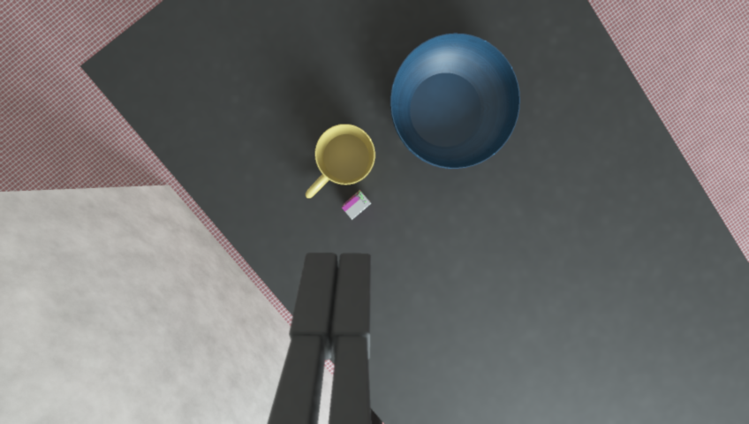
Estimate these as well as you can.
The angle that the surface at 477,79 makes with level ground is 34 deg.
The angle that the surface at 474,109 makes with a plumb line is 90 deg.
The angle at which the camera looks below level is 83 deg.
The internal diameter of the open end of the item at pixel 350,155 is 8 cm.
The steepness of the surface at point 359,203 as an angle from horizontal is 0 deg.
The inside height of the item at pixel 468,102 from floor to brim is 5 cm.
